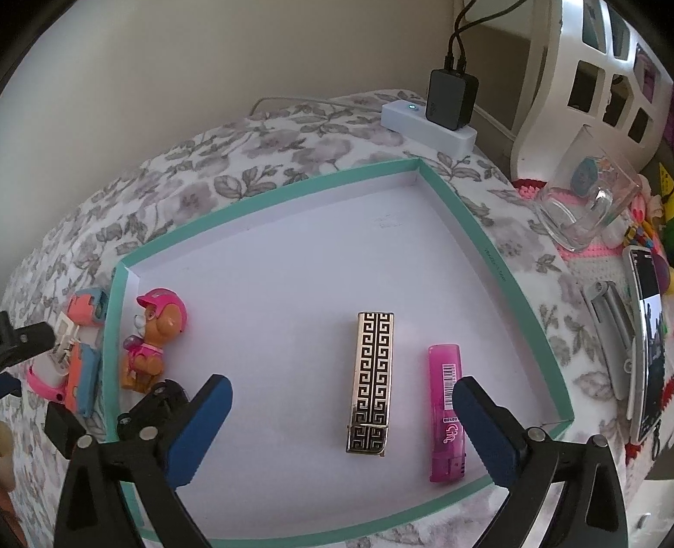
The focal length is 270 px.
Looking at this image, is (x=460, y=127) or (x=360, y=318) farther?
(x=460, y=127)

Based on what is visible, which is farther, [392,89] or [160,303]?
[392,89]

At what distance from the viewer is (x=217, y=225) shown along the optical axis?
206 millimetres

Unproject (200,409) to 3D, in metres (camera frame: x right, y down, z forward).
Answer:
(-0.047, 0.045, 0.073)

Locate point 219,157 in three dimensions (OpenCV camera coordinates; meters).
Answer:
(-0.153, -0.156, 0.303)

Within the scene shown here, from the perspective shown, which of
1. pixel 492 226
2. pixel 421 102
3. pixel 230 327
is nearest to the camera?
pixel 230 327

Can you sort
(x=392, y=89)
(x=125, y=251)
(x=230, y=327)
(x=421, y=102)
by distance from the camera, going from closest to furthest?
(x=230, y=327) → (x=125, y=251) → (x=421, y=102) → (x=392, y=89)

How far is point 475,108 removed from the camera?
334mm

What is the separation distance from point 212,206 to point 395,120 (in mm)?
232

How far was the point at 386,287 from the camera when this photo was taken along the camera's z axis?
0.581ft

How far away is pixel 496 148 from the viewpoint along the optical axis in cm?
32.0

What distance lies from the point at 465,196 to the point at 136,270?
31.9cm

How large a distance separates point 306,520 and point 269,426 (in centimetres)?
6.4

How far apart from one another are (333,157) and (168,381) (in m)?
0.255

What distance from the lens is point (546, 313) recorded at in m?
0.154

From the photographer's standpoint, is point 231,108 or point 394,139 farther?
point 231,108

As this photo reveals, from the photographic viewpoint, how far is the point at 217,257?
0.206m

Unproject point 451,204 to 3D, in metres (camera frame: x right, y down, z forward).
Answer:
(0.088, -0.056, 0.189)

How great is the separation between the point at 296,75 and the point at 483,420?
0.495 meters

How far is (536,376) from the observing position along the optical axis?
12.4 centimetres

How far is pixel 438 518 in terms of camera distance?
0.095 meters

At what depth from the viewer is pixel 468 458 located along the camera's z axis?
0.368 ft

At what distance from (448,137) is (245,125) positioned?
0.291 metres
